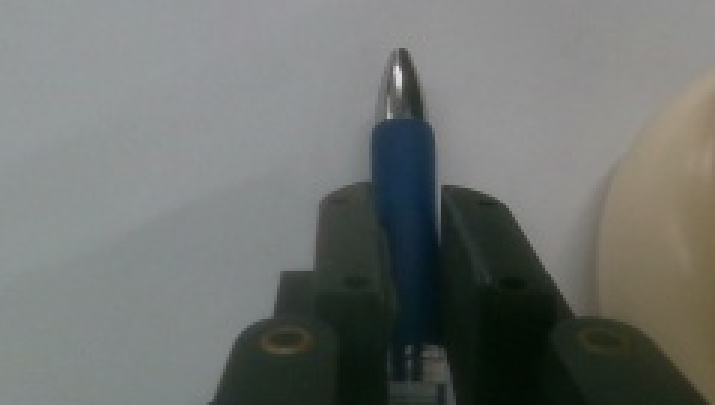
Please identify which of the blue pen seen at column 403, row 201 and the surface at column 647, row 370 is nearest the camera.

The surface at column 647, row 370

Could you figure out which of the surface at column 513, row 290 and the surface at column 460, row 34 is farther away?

The surface at column 460, row 34

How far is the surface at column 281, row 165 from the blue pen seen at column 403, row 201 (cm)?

Around 3.7 cm

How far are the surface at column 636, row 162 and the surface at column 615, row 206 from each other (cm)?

Around 1.1 cm

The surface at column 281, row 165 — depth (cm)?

Around 12.7 cm

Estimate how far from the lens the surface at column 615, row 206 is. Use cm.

Around 12.6 cm

